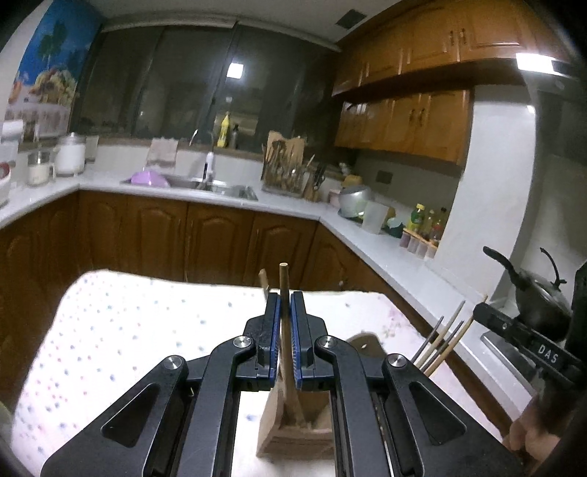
- i need the depth for the table at pixel (128, 330)
A rough figure will do. Say it as you would aloud.
- Thirty centimetres
- Along the viewing direction, how far away is the wooden holder at pixel (272, 433)? A rough figure will do. Say it as you would aloud.
- Fourteen centimetres
- Find the depth of the wooden stick at pixel (284, 290). A rough figure will do. Say it as you would aloud.
- Twelve centimetres
